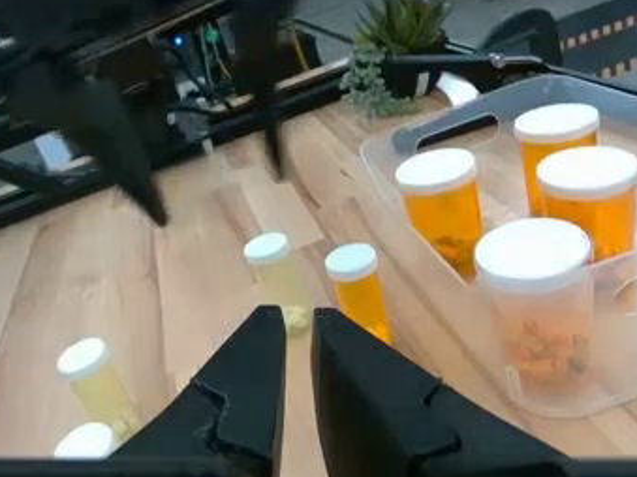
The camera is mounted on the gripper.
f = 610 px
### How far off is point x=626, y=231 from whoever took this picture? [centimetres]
31.9

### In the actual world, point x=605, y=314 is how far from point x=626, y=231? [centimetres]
8.1

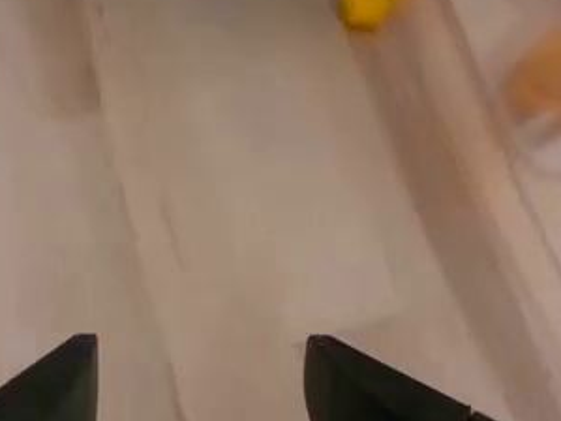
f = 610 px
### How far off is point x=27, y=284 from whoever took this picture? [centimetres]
20.3

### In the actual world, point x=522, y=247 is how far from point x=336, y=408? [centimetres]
20.0

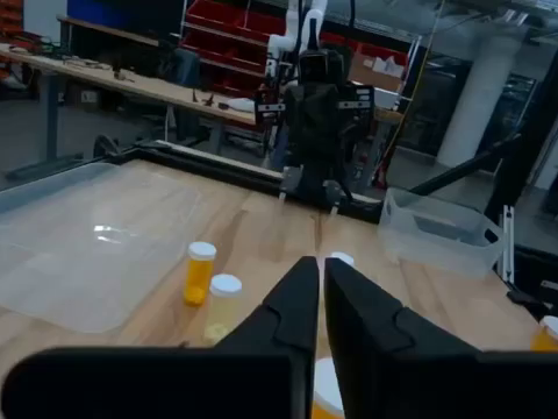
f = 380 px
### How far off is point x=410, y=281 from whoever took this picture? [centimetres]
55.2

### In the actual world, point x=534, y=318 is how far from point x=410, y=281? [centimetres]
19.5

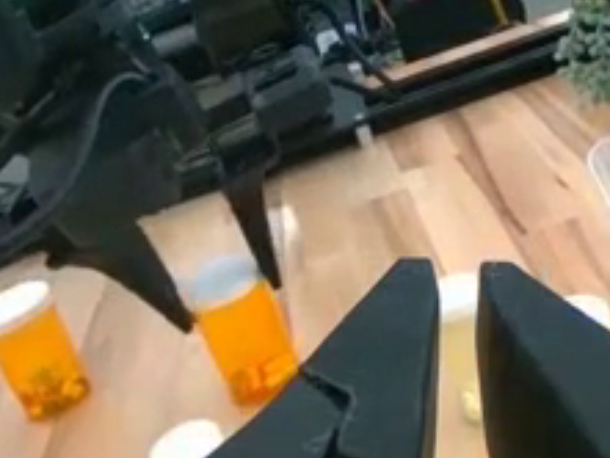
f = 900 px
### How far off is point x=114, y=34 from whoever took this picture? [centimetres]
36.1

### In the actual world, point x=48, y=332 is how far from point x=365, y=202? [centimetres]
23.5

